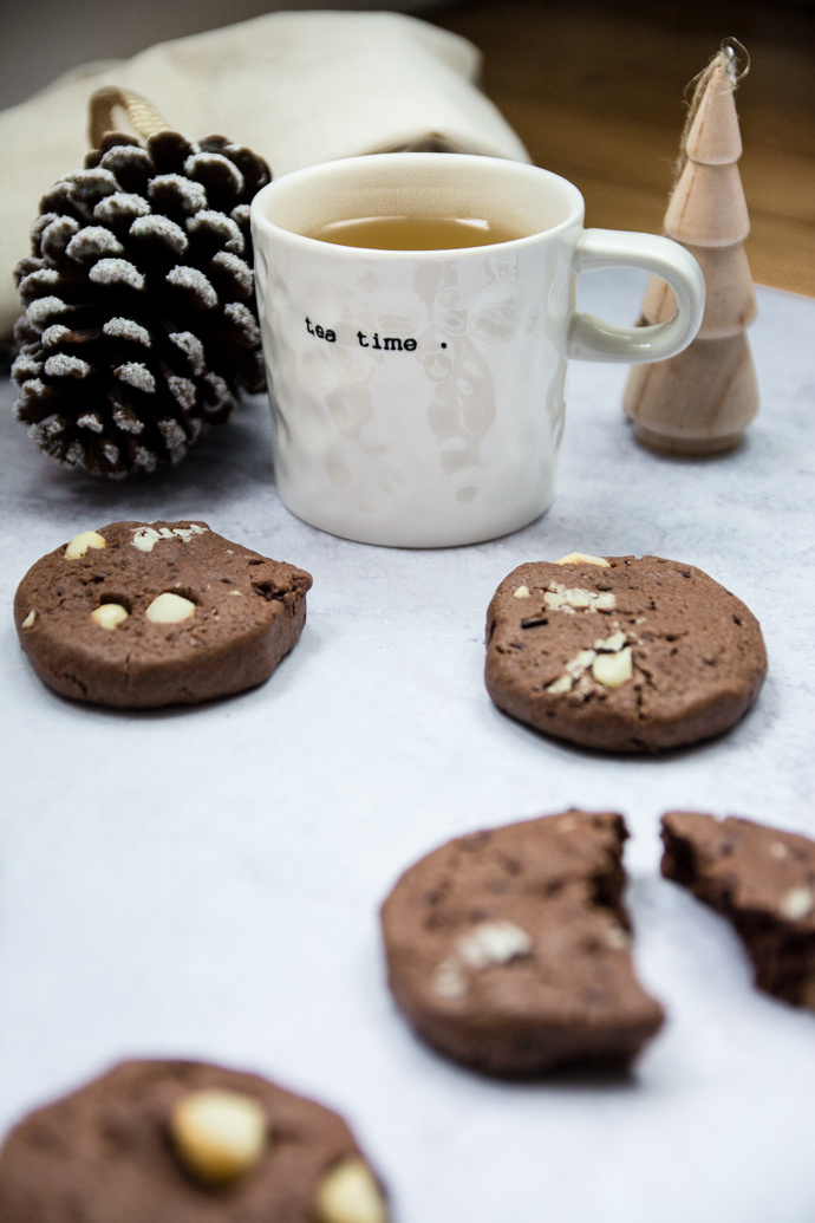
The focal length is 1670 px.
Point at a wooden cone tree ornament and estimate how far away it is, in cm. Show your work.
Location: (715, 240)
Endpoints: (689, 453), (725, 45)
Span in the image = √((725 - 689)² + (453 - 45)²) = 410 px
Actual span ≈ 11.3 cm
Depth = focal length · actual span / span in the image = 1670 · 11.3 / 410 = 46.0 cm
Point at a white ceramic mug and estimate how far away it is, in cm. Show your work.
Location: (435, 344)
Endpoints: (281, 490), (581, 205)
Span in the image = √((581 - 281)² + (490 - 205)²) = 414 px
Actual span ≈ 10.6 cm
Depth = focal length · actual span / span in the image = 1670 · 10.6 / 414 = 42.8 cm
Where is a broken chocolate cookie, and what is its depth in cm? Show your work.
Location: (521, 948)
Endpoints: (425, 858), (633, 1055)
Span in the image = √((633 - 425)² + (1055 - 858)²) = 286 px
Actual span ≈ 5.5 cm
Depth = focal length · actual span / span in the image = 1670 · 5.5 / 286 = 32.1 cm
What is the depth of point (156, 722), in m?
0.385
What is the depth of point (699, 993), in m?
0.328
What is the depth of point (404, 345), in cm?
41.0
